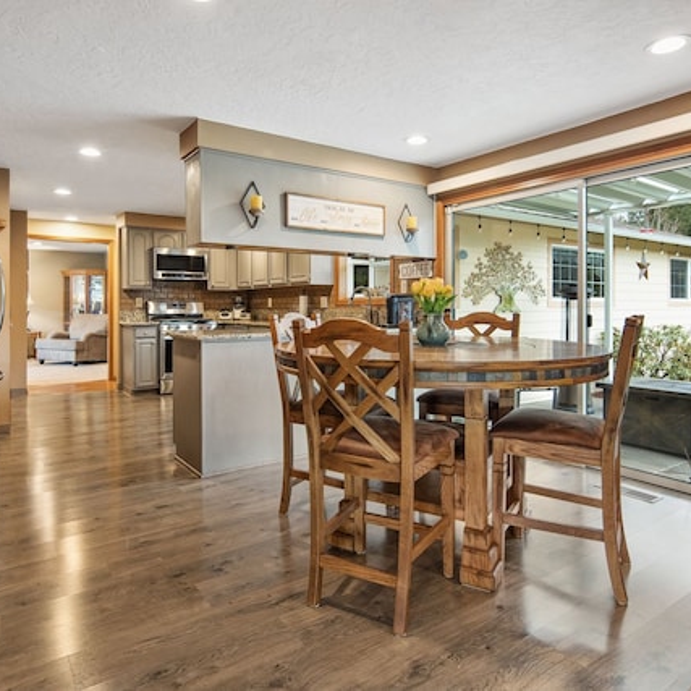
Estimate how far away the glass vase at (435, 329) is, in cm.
276.0
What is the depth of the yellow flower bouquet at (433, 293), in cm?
265.2
